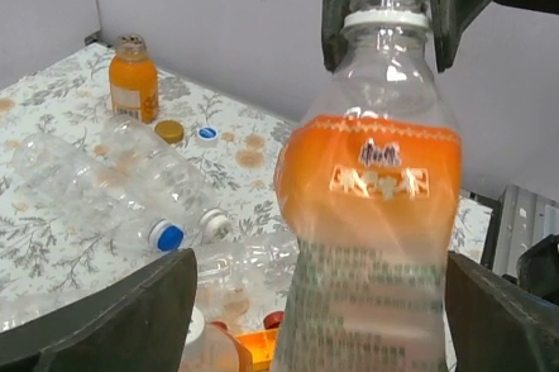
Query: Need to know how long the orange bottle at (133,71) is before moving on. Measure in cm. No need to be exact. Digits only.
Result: 11
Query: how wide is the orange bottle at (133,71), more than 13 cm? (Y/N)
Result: N.
